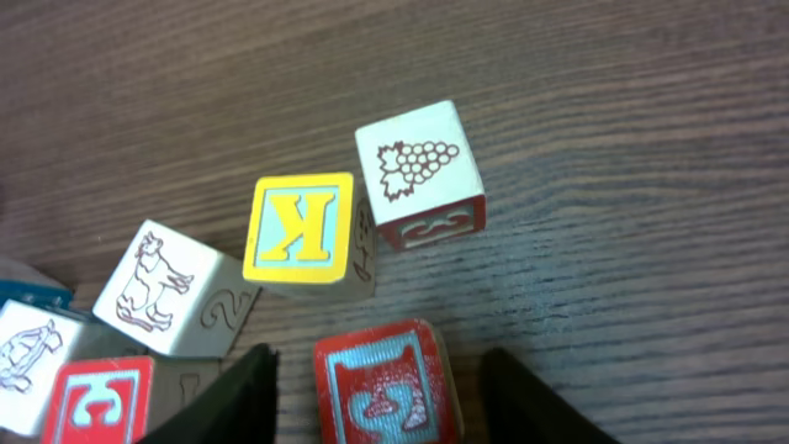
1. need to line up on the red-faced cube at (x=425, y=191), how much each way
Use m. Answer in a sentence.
To aim the arm at the red-faced cube at (x=425, y=191), jog it 0.009 m to the right and 0.034 m up.
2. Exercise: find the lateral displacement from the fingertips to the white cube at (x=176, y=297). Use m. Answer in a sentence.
The side-to-side move that centers the gripper on the white cube at (x=176, y=297) is 0.058 m to the left.
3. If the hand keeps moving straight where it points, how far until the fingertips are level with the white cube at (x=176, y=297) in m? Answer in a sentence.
To be level with the white cube at (x=176, y=297), the gripper must still advance 0.018 m.
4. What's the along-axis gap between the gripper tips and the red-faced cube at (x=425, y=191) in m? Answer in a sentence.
Ignoring sideways offset, the red-faced cube at (x=425, y=191) is ahead of the fingertips along the gripper's pointing direction by 0.027 m.
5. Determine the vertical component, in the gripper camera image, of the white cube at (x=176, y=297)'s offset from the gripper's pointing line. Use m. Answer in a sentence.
Relative to where the jaws point in the wrist view, the white cube at (x=176, y=297) is 0.007 m up.
